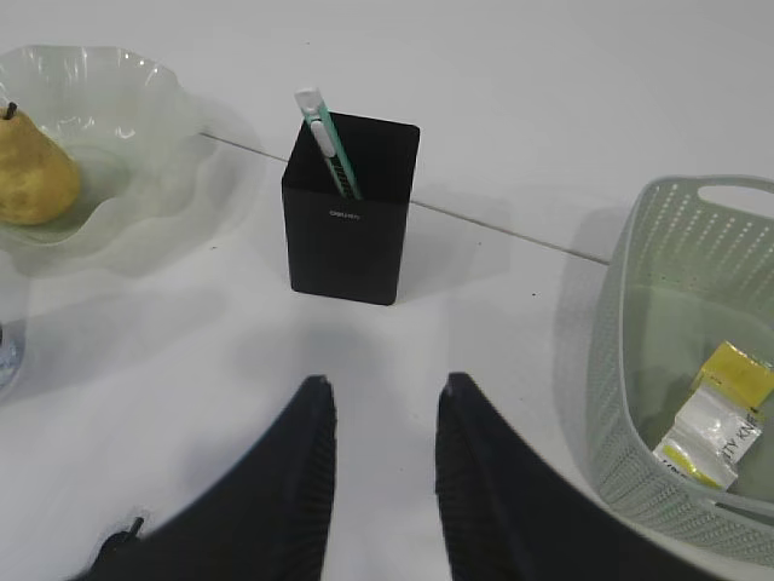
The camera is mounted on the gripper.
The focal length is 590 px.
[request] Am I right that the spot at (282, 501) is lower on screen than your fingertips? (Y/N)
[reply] Y
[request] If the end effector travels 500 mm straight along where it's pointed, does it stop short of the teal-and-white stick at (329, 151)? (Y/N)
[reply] N
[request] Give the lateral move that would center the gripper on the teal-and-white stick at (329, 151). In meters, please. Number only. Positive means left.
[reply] 0.030
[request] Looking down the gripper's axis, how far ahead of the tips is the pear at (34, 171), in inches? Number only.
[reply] 12.0
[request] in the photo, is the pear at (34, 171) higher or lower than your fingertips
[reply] higher
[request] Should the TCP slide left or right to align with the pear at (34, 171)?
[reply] left
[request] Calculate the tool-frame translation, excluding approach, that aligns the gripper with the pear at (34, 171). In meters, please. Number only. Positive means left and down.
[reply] [0.231, 0.036]
